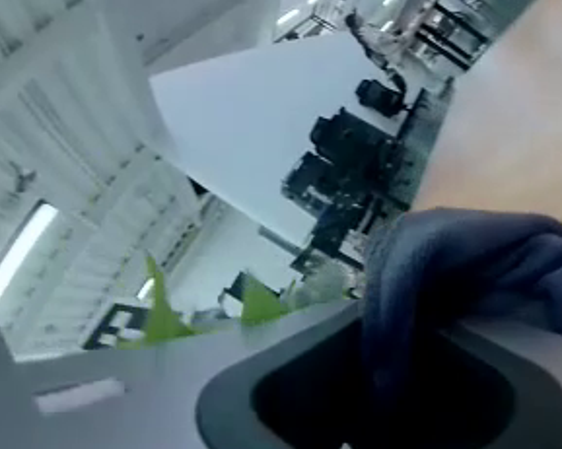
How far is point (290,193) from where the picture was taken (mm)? approximately 3307 mm
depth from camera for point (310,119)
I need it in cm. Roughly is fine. approximately 410 cm
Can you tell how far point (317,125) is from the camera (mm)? approximately 3291 mm
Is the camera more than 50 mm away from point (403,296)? yes
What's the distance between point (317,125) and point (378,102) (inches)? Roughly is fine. approximately 72 in
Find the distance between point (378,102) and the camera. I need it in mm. approximately 4417 mm
